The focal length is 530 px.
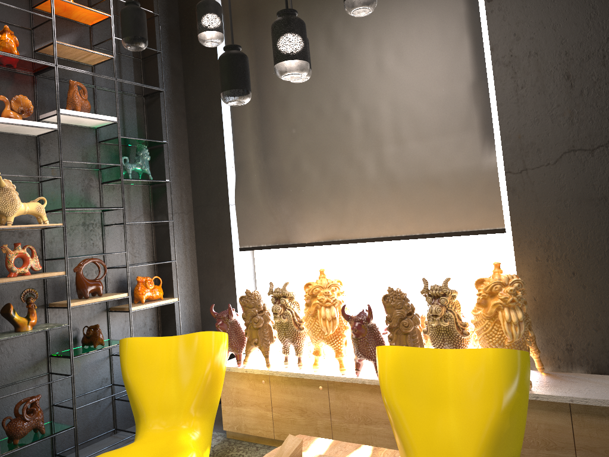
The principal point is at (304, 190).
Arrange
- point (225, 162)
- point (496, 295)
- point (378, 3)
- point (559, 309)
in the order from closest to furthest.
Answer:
point (496, 295), point (559, 309), point (378, 3), point (225, 162)

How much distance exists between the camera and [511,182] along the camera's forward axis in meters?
3.07

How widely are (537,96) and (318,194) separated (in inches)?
66.6

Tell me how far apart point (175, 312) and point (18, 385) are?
4.23 feet

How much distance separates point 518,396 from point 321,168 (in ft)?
7.57

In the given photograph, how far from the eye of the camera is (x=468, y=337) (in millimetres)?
2877

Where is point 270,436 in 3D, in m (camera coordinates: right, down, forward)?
(-0.22, 1.64, 3.51)

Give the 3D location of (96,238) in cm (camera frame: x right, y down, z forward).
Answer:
(-163, 38, 411)

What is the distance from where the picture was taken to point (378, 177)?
12.4ft

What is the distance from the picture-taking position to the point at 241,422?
3.65m

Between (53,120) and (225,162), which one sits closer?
(53,120)

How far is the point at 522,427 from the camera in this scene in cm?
210

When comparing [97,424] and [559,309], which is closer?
[559,309]

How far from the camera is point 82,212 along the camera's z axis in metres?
4.03

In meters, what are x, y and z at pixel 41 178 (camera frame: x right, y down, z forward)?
(-1.90, -0.09, 3.79)

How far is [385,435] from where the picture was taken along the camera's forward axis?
306cm

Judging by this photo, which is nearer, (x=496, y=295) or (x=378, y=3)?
(x=496, y=295)

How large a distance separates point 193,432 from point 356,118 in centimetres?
233

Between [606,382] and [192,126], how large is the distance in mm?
3670

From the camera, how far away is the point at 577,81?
2.89 metres

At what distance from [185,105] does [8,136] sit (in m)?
1.60

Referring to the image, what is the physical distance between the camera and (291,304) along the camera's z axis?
11.3 feet

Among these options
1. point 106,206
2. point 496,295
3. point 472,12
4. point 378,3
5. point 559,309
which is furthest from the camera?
point 106,206
